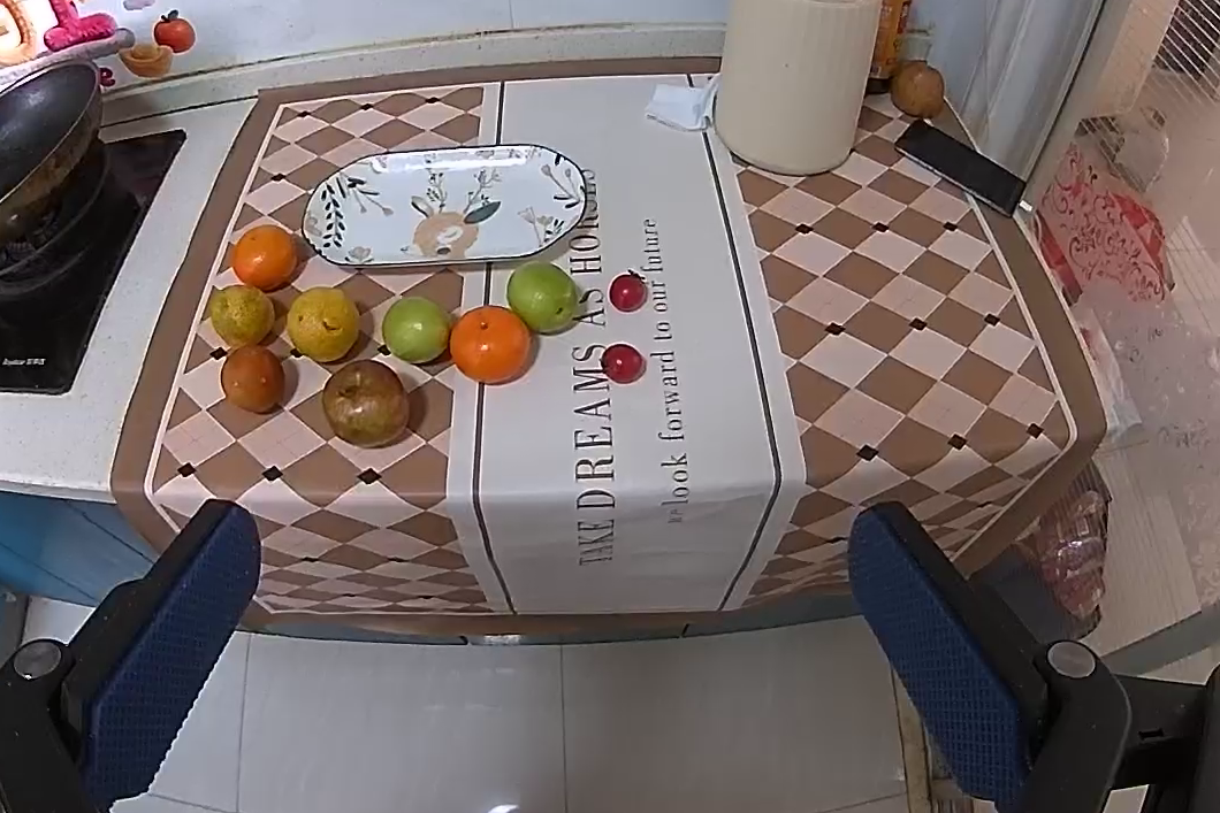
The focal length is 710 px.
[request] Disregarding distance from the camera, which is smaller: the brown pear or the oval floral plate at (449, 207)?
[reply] The brown pear.
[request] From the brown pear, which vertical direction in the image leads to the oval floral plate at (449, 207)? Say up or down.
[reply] Up.
